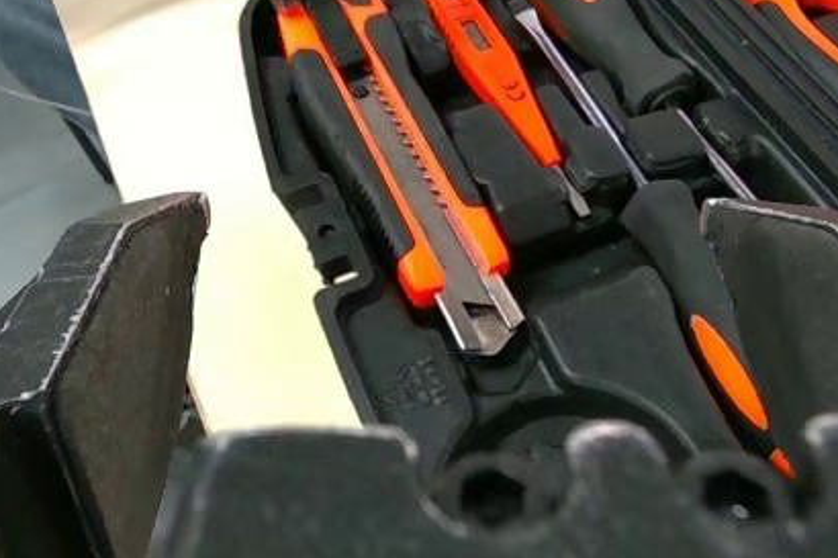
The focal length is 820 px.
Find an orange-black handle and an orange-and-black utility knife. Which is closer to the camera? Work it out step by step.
Orange-black handle: at (661, 215), depth ≈ 21.9 cm
Orange-and-black utility knife: at (368, 117), depth ≈ 24.5 cm
Depths: 21.9 < 24.5
Answer: orange-black handle
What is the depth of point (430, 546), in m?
0.045
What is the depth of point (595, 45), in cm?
26.3
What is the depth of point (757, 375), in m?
0.093
